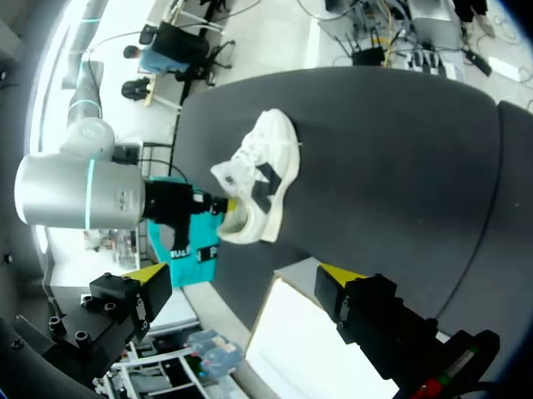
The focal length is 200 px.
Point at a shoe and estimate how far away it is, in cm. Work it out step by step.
Position in the image: (257, 176)
Endpoints: (252, 130), (261, 239)
Apparent span = sqrt((261 - 252)^2 + (239 - 130)^2) = 109 px
Physical span ≈ 22.5 cm
Distance from the camera = focal length * physical span / apparent span = 200 * 22.5 / 109 = 41.3 cm
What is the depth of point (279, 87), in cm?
43.1
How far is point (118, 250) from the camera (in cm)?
297.7
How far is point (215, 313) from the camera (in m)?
2.24
